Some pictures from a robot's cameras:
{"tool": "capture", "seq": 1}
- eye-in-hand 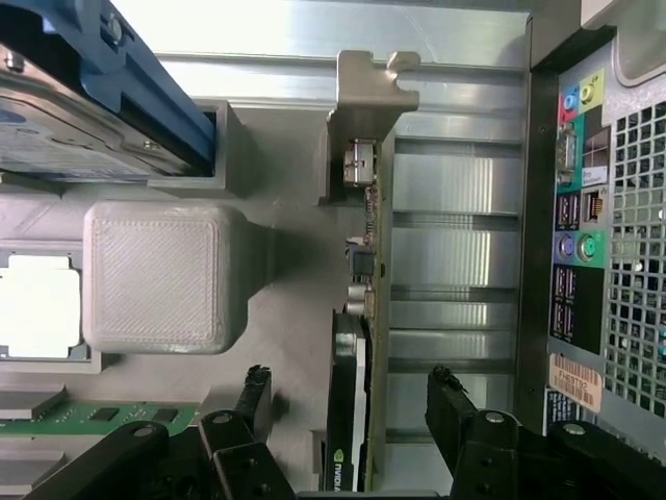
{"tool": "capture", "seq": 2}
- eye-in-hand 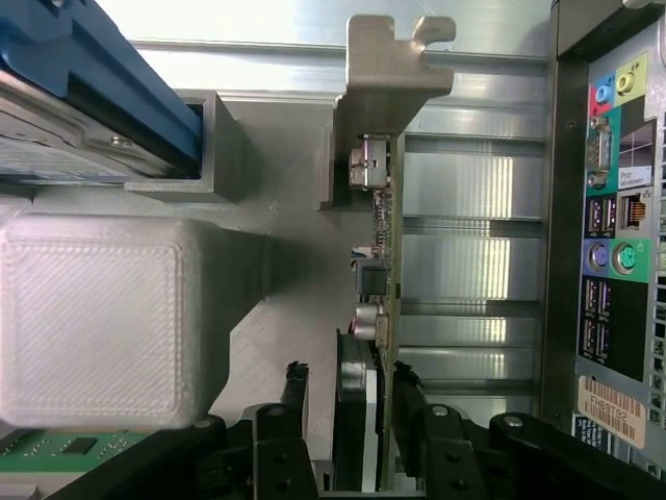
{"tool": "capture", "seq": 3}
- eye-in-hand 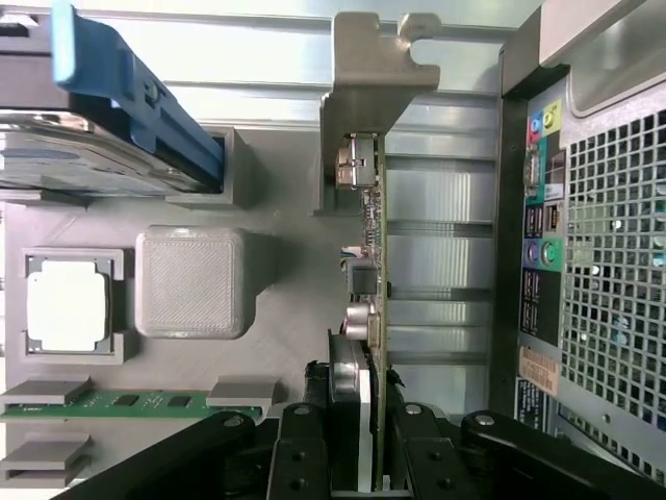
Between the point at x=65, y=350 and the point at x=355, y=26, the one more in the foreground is the point at x=355, y=26.
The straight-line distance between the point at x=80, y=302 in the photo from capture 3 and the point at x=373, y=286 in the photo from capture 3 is 17.6 cm.
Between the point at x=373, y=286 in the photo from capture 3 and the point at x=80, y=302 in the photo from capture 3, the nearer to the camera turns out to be the point at x=373, y=286 in the photo from capture 3.
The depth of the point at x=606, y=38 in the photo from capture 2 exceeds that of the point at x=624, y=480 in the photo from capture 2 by 8.9 cm.
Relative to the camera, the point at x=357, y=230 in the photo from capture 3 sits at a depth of 24.3 cm.
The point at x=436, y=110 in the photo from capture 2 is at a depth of 19.9 cm.
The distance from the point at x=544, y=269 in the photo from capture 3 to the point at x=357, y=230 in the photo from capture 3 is 10.3 cm.
